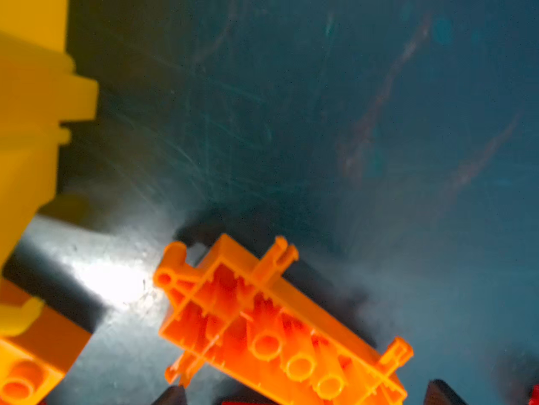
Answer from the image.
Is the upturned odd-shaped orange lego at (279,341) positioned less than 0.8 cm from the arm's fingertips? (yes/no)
no
